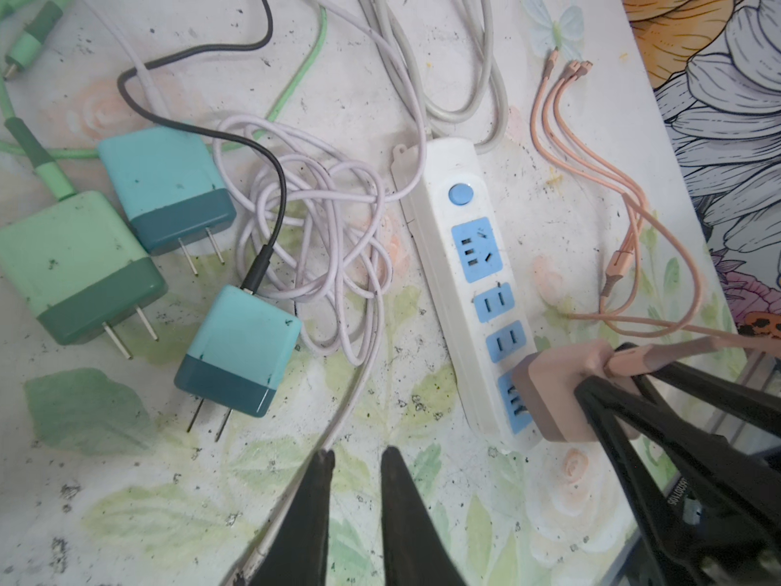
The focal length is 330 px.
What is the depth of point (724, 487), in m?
0.110
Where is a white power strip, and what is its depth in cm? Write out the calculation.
Pixel: (449, 208)
Edges: (429, 142), (522, 450)
Span in the image = √((522 - 429)² + (450 - 142)²) = 322 px
Actual span ≈ 18.5 cm
Depth = focal length · actual span / span in the image = 330 · 18.5 / 322 = 19.0 cm
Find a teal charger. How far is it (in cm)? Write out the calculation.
Pixel: (231, 371)
Edges: (198, 333), (283, 373)
Span in the image = √((283 - 198)² + (373 - 333)²) = 94 px
Actual span ≈ 4.0 cm
Depth = focal length · actual span / span in the image = 330 · 4.0 / 94 = 14.0 cm
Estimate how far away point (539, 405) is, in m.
0.176
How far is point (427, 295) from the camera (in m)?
0.222
